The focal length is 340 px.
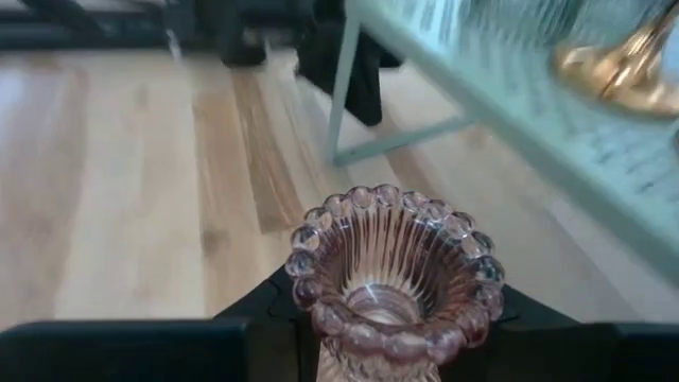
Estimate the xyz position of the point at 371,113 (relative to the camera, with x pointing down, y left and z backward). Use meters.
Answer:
(-0.062, -0.024, -0.264)

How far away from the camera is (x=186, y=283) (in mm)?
228

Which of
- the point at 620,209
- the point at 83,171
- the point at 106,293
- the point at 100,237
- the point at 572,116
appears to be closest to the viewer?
the point at 620,209

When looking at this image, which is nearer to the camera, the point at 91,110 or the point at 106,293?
the point at 106,293

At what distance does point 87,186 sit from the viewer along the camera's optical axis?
269mm

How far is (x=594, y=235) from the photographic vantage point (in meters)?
0.297

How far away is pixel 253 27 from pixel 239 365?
0.276 metres

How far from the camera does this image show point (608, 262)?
10.99 inches

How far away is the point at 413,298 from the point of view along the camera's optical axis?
0.094m

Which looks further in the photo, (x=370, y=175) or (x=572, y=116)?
(x=370, y=175)

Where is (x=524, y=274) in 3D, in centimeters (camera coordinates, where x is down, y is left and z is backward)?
(6.2, -14.1, -26.2)

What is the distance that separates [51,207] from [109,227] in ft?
0.161

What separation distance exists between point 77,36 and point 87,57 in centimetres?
2.2

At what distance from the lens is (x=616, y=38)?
0.528 ft

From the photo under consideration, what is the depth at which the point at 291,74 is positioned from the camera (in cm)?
40.6

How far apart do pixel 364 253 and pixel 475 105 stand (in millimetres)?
93

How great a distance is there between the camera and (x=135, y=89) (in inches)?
13.93

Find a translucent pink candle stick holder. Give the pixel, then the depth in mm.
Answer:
(392,278), 94 mm
